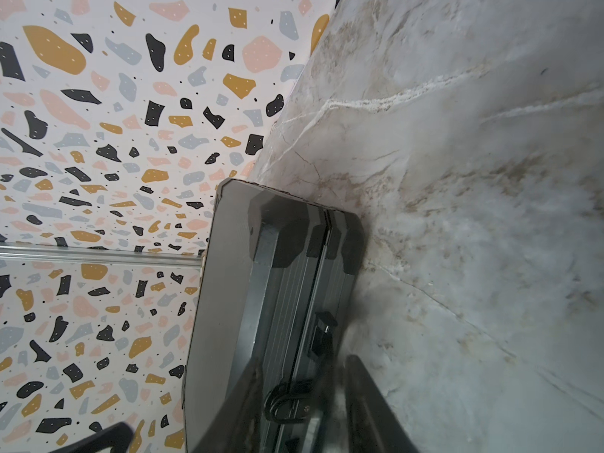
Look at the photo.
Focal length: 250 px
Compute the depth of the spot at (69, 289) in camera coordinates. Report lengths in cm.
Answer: 72.7 centimeters
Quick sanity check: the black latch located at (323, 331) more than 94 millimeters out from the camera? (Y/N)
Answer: Y
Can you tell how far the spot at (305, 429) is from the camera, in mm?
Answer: 229 millimeters
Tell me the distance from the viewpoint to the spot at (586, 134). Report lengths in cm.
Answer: 12.3 centimeters
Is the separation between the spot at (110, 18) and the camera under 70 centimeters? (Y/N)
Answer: Y
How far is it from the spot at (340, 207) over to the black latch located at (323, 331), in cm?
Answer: 12.4 centimeters
